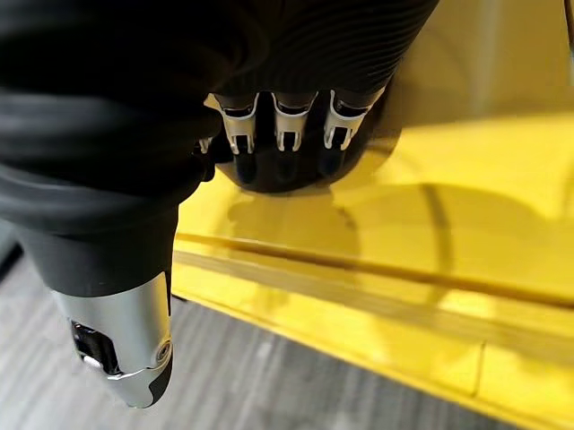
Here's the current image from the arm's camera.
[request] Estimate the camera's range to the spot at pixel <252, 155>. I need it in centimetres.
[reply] 16.1 centimeters.
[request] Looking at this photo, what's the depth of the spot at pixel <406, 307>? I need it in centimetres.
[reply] 16.4 centimeters.
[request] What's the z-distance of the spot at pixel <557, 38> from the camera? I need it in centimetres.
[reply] 16.8 centimeters.
